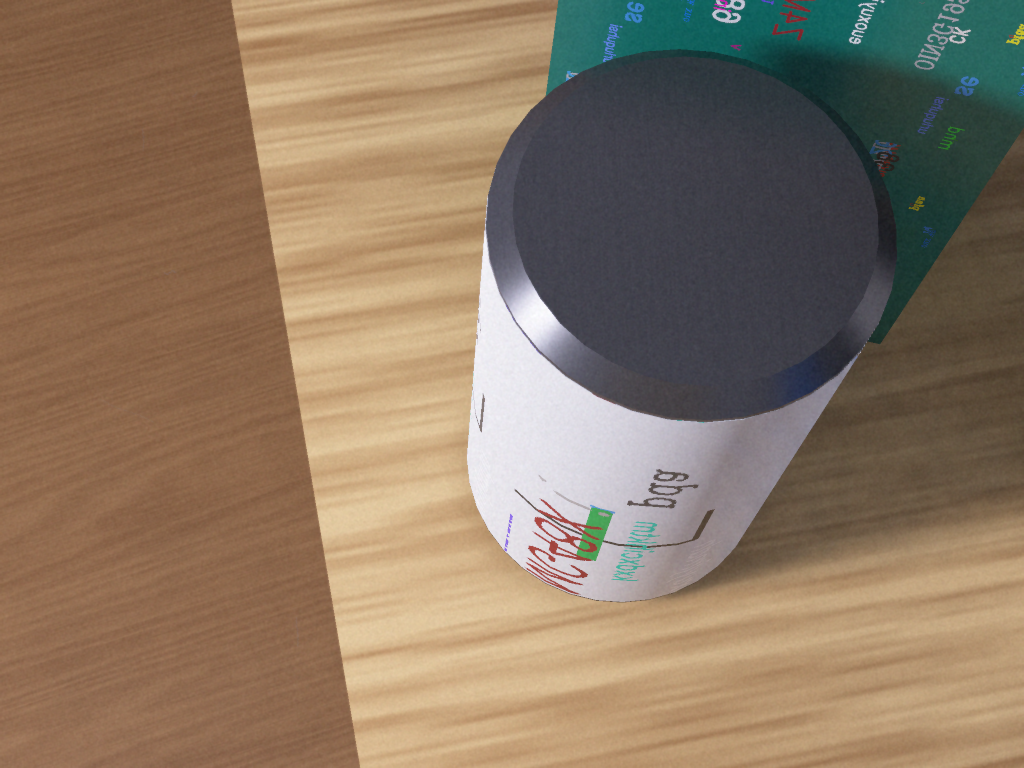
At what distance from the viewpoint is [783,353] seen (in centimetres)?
25.2

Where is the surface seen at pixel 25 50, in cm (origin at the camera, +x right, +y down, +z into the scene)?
(-34.9, -23.9, 118.3)

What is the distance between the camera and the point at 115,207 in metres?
1.140

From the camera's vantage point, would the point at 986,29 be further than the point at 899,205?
No

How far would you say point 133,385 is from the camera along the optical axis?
109.3cm

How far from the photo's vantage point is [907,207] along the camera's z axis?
32.8cm

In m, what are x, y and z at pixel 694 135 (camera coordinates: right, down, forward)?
(0.029, -0.040, 0.265)

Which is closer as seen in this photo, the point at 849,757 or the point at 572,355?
the point at 572,355

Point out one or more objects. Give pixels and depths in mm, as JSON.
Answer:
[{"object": "can", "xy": [664, 313], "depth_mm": 253}]

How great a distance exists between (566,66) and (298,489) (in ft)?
2.586

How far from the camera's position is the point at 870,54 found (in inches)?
11.21

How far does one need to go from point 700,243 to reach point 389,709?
0.463ft

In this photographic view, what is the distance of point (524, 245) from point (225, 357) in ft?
2.852

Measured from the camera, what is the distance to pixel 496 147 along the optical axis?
0.401m

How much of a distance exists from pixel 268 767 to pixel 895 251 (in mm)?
814

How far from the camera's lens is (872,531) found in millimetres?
370

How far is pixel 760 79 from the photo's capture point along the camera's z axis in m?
0.269

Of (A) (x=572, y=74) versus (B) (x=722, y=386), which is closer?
(B) (x=722, y=386)
